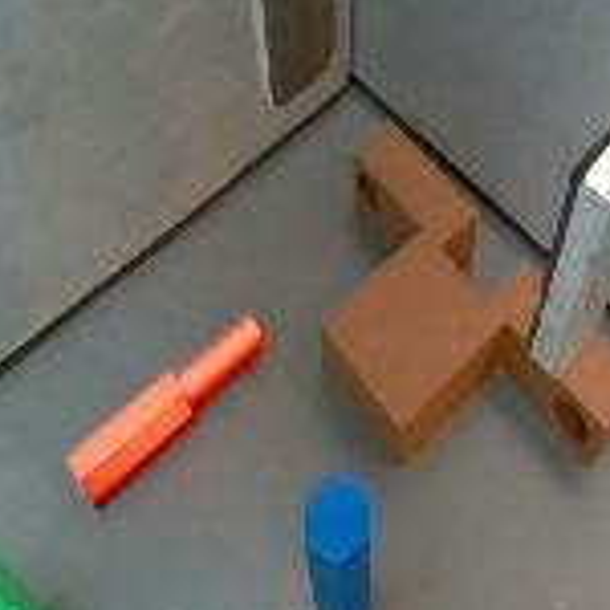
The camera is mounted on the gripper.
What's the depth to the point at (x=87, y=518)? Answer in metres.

Roughly 0.309 m from the viewpoint.

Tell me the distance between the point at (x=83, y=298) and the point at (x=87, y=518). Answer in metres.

0.103 m

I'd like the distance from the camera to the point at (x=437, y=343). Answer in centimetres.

It's roughly 30.1 cm from the lens.

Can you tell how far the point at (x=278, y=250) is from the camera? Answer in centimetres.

37.7 cm from the camera.

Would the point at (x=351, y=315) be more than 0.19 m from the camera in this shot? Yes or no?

Yes

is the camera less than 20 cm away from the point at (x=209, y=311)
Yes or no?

No

